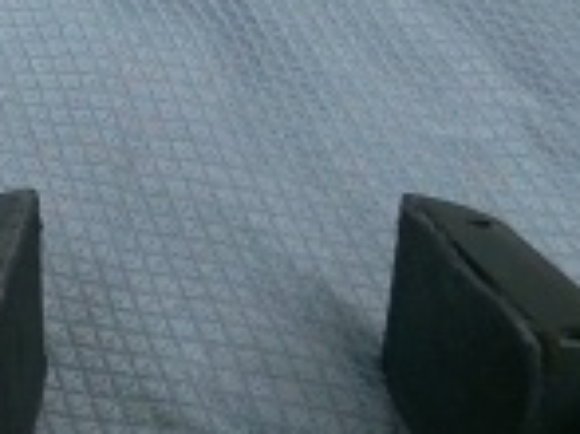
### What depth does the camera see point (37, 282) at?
8.9 centimetres

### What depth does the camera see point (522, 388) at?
7.2 centimetres

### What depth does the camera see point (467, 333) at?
8.1 centimetres

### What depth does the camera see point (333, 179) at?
12.6 centimetres

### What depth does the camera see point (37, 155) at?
12.1 centimetres

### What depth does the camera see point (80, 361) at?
10.6 centimetres

